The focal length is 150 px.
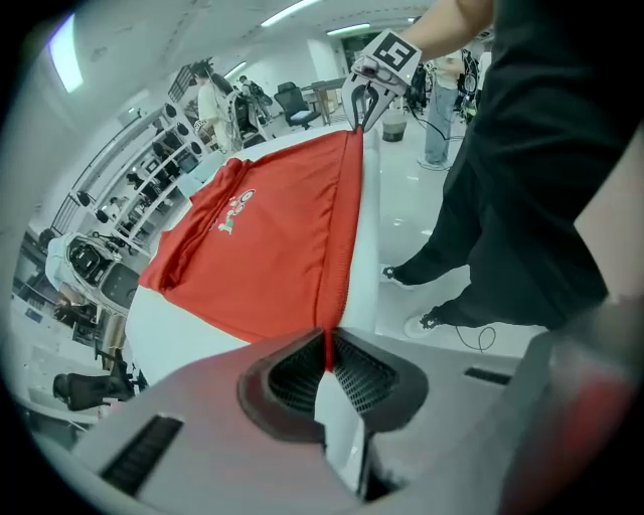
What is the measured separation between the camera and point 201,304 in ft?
0.63

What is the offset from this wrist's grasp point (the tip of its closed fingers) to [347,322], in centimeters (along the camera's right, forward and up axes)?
(1.4, 2.9, -1.2)

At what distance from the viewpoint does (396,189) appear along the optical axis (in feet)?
4.29

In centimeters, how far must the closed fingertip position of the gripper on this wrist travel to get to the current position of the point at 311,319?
4.5

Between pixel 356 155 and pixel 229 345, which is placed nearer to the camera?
pixel 229 345

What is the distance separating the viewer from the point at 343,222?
0.621ft

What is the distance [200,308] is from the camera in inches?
7.43

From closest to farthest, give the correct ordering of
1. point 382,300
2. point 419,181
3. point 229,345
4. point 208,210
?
point 229,345, point 208,210, point 382,300, point 419,181

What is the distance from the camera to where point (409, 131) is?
183.9 centimetres

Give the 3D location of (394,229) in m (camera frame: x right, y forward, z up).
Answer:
(0.540, 1.108, 0.194)

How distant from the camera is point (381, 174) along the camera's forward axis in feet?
4.84

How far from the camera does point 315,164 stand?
0.895 ft

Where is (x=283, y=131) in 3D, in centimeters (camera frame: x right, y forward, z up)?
(-105.5, 314.5, 312.8)

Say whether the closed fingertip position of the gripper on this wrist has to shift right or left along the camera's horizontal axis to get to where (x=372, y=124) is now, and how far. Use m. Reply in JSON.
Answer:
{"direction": "right", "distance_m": 0.084}

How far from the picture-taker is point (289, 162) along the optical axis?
1.010ft

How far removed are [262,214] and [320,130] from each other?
402 millimetres

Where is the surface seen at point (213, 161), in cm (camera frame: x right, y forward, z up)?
(-149.7, 158.5, 126.1)

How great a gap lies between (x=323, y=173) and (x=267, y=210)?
118mm

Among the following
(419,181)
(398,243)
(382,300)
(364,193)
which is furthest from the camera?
(419,181)

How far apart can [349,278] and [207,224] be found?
1.038ft

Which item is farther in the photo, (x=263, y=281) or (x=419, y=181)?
(x=419, y=181)

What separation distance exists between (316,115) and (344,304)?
3135 mm

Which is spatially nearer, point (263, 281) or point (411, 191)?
point (263, 281)

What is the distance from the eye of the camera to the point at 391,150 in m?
1.66

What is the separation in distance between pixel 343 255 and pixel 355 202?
0.08 m

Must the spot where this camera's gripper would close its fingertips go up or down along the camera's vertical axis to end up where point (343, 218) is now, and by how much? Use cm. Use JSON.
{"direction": "up", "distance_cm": 10.0}

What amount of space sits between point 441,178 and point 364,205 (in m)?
1.66
